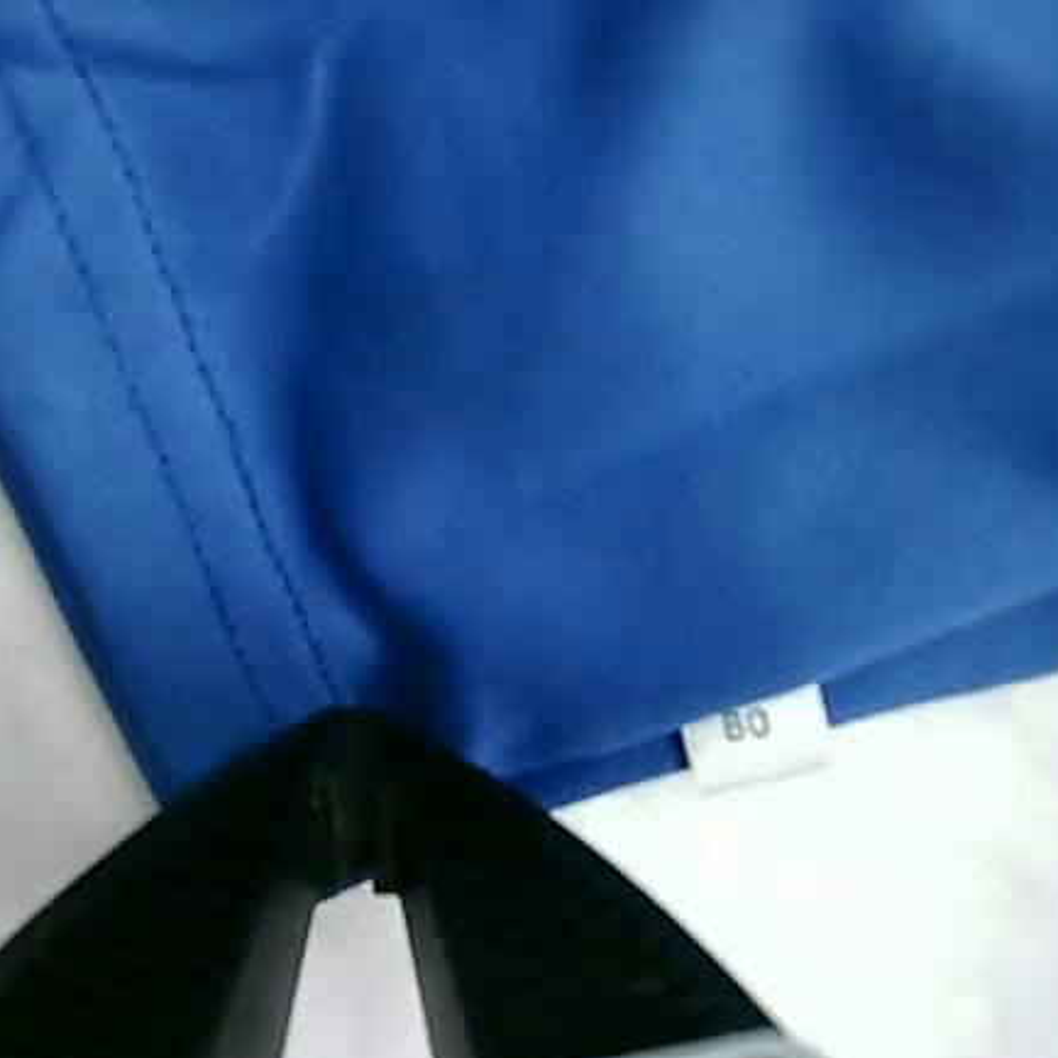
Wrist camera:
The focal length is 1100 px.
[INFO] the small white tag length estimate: 1.5 cm
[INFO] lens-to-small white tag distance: 11.6 cm
